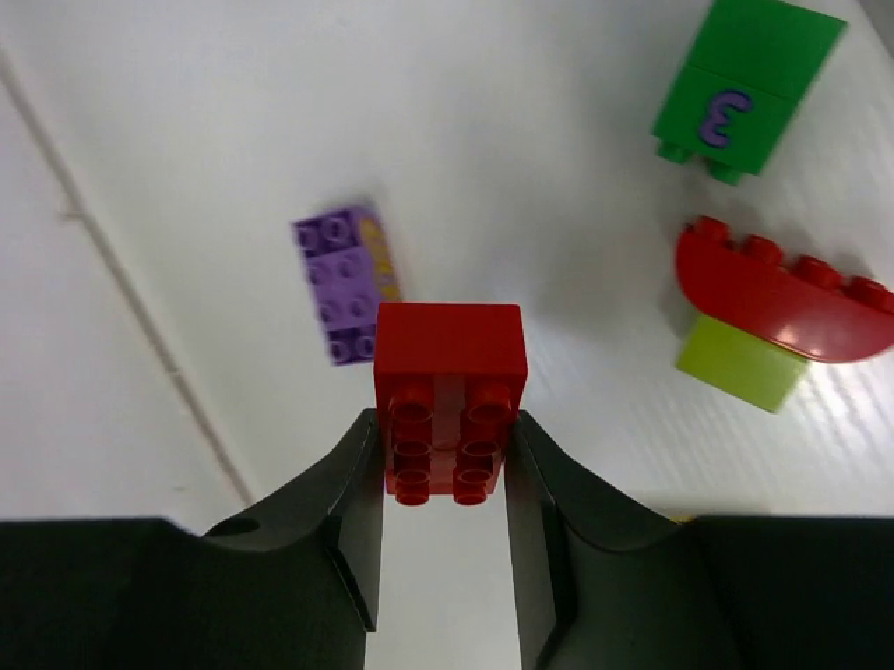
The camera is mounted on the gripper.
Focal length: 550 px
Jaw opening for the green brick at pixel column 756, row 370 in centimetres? around 1.8 centimeters
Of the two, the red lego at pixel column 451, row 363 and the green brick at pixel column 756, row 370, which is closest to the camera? the red lego
